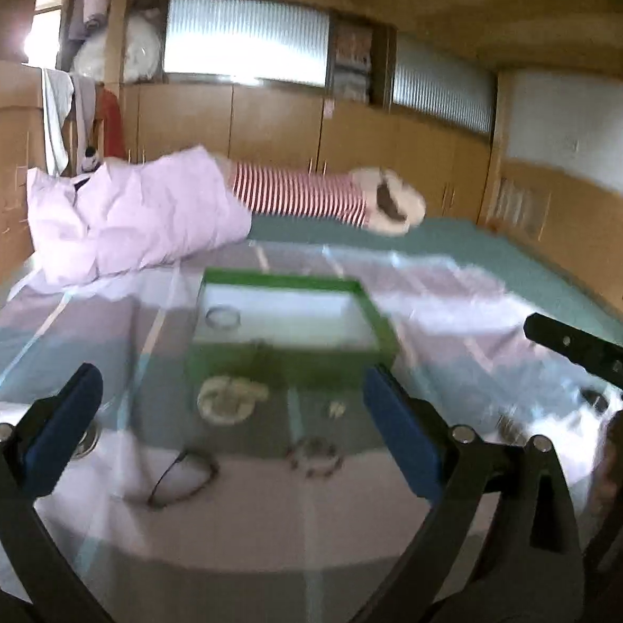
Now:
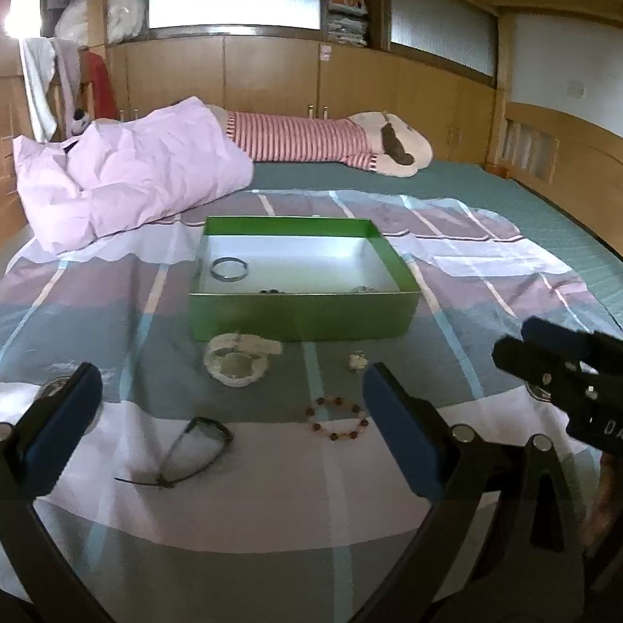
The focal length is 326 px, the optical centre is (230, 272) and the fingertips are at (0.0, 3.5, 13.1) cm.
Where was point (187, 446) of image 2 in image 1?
[177, 474]
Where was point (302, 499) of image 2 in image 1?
[279, 526]
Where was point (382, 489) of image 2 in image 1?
[352, 522]
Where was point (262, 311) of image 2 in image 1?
[251, 359]
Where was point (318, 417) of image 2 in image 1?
[297, 456]
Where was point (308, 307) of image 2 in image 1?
[294, 357]
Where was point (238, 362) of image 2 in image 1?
[227, 403]
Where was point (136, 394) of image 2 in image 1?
[132, 424]
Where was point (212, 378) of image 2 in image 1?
[202, 416]
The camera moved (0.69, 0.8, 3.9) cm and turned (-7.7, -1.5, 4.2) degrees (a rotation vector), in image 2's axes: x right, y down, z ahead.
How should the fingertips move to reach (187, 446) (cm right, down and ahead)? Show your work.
Same point in image 1: (177, 474)
Lens distortion: too large to triangulate
Depth by eye ≈ 26.6 cm
Right of the camera ≈ -3.9 cm
Down from the camera ≈ 15.9 cm
From the fingertips = (right, down, depth) − fingertips = (-3.9, 15.9, 26.6) − (0.0, 3.5, 13.1) = (-3.9, 12.4, 13.5) cm
Between the fingers? no
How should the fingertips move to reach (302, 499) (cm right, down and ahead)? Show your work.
Same point in image 1: (279, 526)
Lens distortion: too large to triangulate
Depth by eye ≈ 22.0 cm
Right of the camera ≈ 6.0 cm
Down from the camera ≈ 19.1 cm
From the fingertips = (right, down, depth) − fingertips = (6.0, 19.1, 22.0) − (0.0, 3.5, 13.1) = (6.0, 15.6, 8.9) cm
Between the fingers? no
